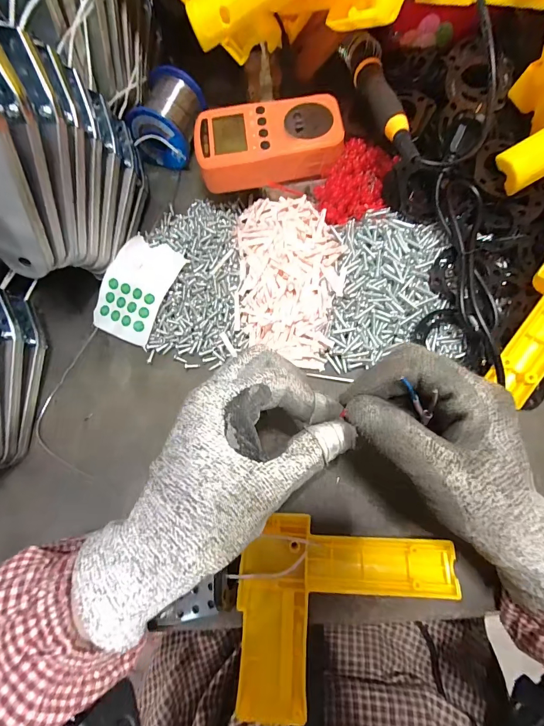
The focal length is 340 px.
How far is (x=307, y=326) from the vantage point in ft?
0.978

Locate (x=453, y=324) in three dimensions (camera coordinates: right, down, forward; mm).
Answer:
(153, -33, 290)

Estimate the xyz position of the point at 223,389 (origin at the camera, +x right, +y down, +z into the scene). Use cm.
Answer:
(-2.4, 1.3, 17.0)

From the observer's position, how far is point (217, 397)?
166 mm

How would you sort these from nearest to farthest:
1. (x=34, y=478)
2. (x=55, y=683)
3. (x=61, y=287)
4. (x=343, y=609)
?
(x=55, y=683)
(x=343, y=609)
(x=34, y=478)
(x=61, y=287)

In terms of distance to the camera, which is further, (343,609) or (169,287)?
(169,287)

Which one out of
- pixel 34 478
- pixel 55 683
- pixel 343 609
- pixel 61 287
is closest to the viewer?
pixel 55 683

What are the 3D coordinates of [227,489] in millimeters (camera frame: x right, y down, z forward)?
(-20, 57, 156)

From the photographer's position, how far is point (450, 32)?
0.329 m

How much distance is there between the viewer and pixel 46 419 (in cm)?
29.7

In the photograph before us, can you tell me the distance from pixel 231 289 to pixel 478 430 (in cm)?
21.7

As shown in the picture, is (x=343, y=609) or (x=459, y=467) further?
(x=343, y=609)

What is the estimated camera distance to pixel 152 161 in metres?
0.372

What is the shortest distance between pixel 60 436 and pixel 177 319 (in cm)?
13.9

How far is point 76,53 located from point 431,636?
2.161 ft

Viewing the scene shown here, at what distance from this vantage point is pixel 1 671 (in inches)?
5.46

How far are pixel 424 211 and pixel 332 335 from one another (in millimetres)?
148

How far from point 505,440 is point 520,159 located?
233 millimetres

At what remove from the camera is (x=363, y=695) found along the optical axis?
324 mm

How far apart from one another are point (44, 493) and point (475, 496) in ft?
1.022

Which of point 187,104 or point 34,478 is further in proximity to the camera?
point 187,104

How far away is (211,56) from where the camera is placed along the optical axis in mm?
401

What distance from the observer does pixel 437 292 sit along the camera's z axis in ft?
0.966
